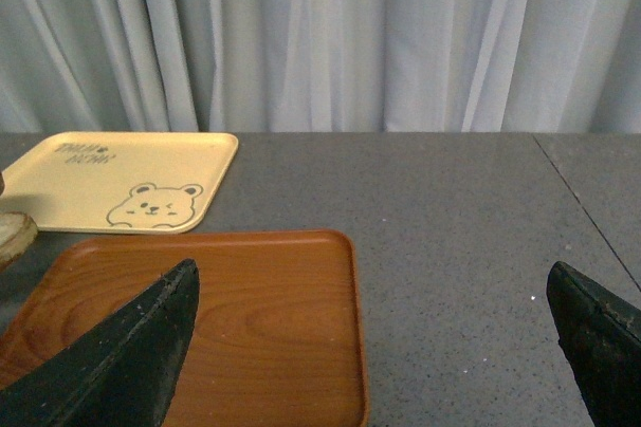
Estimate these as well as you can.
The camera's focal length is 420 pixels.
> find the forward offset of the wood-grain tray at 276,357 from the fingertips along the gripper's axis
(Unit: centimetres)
approximately 15.0 centimetres
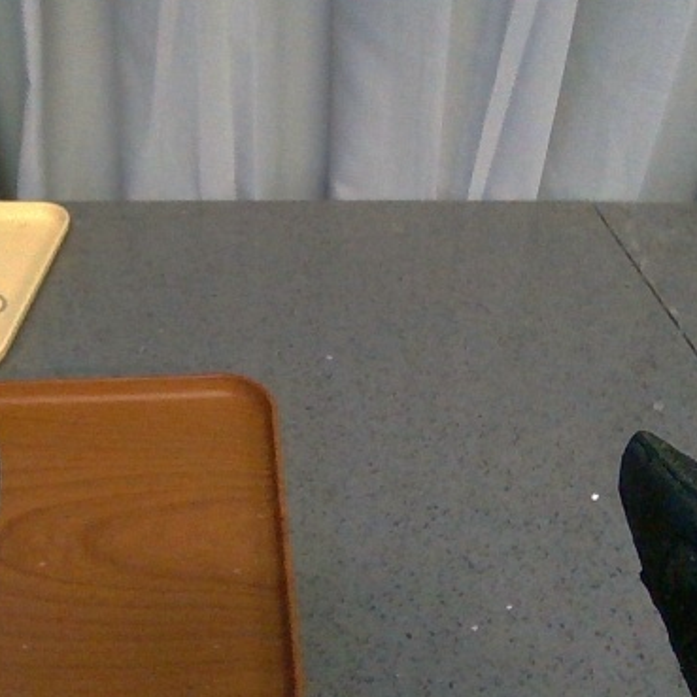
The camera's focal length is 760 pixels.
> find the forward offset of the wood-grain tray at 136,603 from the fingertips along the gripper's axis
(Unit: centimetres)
approximately 15.1 centimetres
